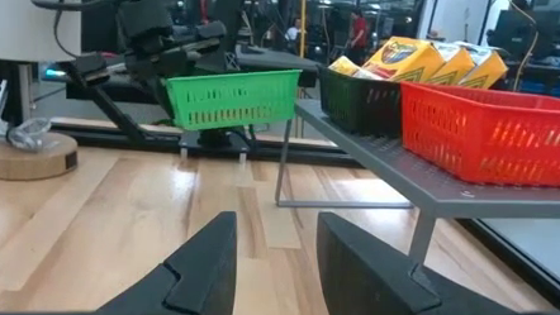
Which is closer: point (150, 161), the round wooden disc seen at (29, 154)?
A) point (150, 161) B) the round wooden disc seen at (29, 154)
B) the round wooden disc seen at (29, 154)
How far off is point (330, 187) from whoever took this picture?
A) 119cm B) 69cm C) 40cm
B) 69cm
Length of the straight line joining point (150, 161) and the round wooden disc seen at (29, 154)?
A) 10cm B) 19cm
B) 19cm
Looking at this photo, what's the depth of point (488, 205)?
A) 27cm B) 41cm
A) 27cm
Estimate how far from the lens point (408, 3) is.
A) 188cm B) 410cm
B) 410cm
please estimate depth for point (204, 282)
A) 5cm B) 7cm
B) 7cm
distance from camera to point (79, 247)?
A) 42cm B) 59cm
A) 42cm
